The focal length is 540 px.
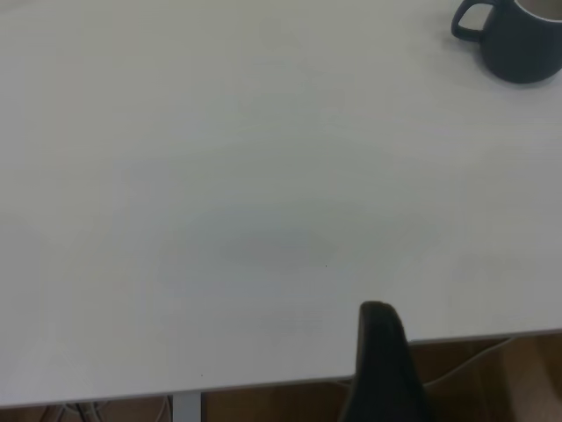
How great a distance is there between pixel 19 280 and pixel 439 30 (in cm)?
50.2

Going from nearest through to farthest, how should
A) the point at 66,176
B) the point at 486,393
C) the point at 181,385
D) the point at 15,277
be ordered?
1. the point at 181,385
2. the point at 15,277
3. the point at 66,176
4. the point at 486,393

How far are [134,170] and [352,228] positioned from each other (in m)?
0.221

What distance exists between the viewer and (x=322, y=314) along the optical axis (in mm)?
470

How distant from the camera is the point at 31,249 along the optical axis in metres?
0.499

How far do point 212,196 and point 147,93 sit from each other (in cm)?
14.4

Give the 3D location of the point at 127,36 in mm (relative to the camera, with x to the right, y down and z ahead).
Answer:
(-178, -202, 606)

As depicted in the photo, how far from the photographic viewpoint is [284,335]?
463 mm

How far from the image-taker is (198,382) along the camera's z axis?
44.8 cm

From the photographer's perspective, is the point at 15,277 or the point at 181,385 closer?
the point at 181,385

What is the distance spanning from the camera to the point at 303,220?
1.668ft

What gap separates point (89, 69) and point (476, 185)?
422 millimetres

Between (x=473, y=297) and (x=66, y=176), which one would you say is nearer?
(x=473, y=297)

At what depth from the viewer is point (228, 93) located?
572 millimetres

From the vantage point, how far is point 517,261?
489 millimetres

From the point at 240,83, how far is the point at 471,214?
0.898 feet

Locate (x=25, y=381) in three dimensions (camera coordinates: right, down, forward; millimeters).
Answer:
(-217, 136, 450)

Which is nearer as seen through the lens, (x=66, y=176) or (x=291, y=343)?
(x=291, y=343)

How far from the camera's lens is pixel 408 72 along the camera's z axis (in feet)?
1.905

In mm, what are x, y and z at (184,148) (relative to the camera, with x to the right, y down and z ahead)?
(-103, -70, 543)

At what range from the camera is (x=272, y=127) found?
55.2 centimetres

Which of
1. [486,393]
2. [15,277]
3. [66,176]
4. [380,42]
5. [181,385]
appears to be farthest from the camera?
[486,393]
